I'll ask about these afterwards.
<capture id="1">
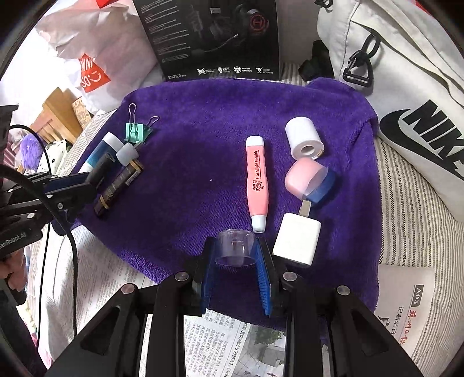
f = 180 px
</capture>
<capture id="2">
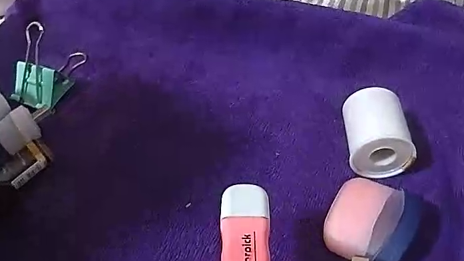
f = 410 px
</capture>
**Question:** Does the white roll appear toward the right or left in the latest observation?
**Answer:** right

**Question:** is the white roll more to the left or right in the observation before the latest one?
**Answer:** right

